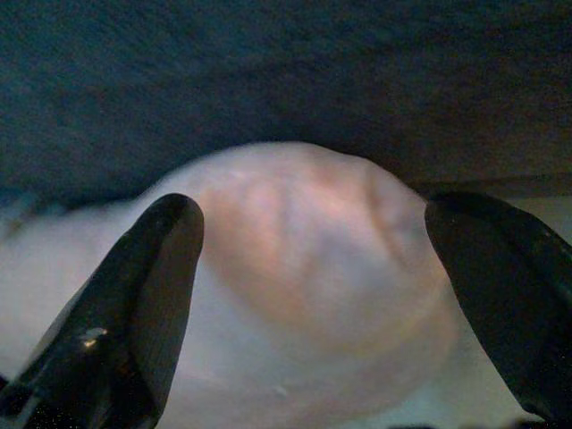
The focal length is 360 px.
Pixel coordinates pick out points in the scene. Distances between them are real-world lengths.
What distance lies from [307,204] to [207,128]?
0.138 feet

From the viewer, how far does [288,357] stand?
0.129 metres

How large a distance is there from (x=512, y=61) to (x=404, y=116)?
1.20 inches

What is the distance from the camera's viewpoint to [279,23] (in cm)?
8.3

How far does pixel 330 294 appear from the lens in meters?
0.117

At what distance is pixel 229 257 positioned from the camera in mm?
117

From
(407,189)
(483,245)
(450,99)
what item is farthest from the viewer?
(407,189)

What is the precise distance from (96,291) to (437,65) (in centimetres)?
9.1

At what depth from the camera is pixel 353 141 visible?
4.80 inches

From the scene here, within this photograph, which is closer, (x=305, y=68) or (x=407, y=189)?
(x=305, y=68)

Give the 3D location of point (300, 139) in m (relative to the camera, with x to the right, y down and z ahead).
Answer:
(0.005, -0.023, 0.123)

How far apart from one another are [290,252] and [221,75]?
5.6cm

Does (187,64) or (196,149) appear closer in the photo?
(187,64)

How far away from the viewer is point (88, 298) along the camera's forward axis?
0.199ft

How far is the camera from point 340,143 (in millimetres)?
123

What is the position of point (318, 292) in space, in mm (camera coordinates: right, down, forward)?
(11, 28, 117)

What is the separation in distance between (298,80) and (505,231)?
63 millimetres

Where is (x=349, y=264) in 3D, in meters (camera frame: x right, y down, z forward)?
(0.020, 0.018, 0.114)

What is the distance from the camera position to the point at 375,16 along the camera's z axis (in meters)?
0.079

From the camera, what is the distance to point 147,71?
0.328 ft

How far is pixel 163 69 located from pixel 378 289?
0.303 feet

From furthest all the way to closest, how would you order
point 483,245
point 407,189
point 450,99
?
1. point 407,189
2. point 450,99
3. point 483,245
